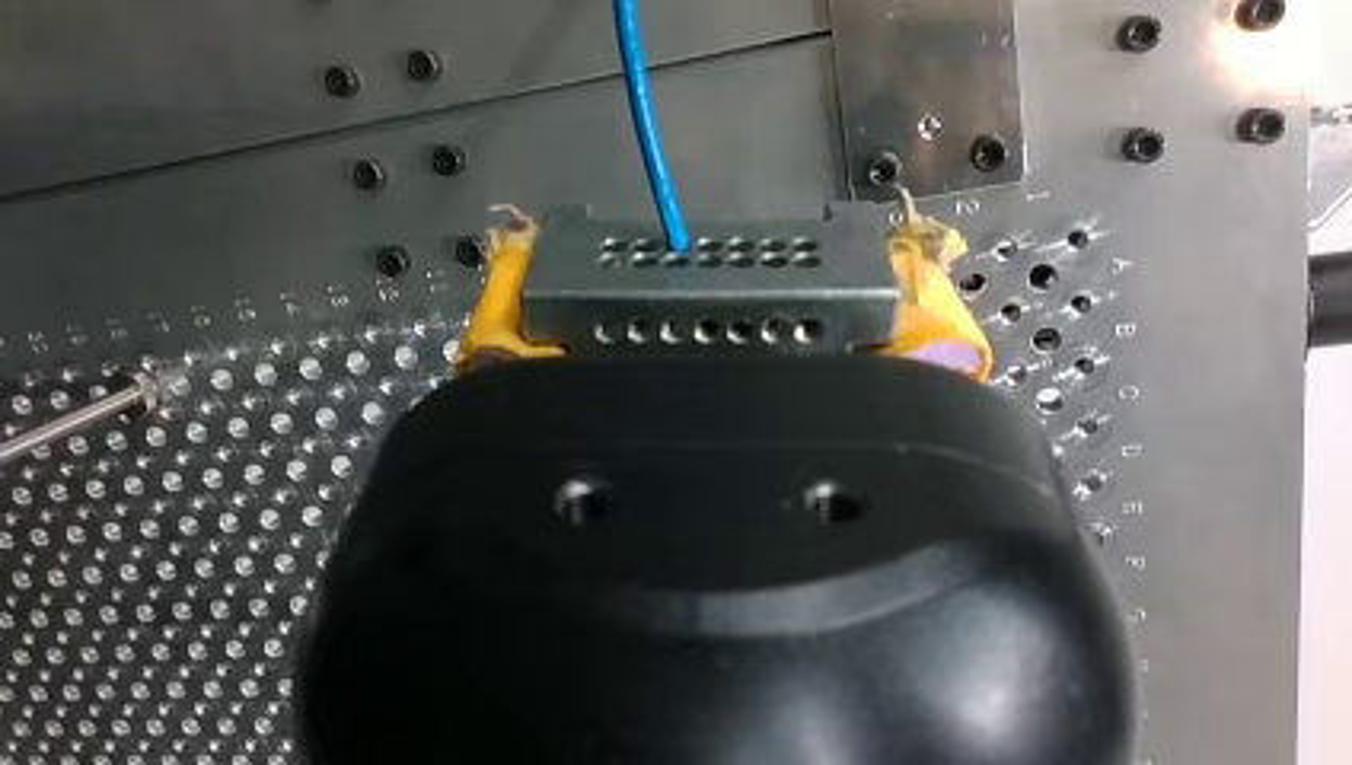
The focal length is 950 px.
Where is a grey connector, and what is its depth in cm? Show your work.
Location: (712, 313)
Opposite edges: (523, 287), (892, 275)
Apparent size = sqrt((892 - 523)^2 + (287 - 275)^2) = 369 px
Physical size ≈ 4.7 cm
Distance = focal length * physical size / apparent size = 950 * 4.7 / 369 = 12.1 cm
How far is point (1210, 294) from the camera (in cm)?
28.7
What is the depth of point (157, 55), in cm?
33.5
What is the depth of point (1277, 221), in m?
0.276
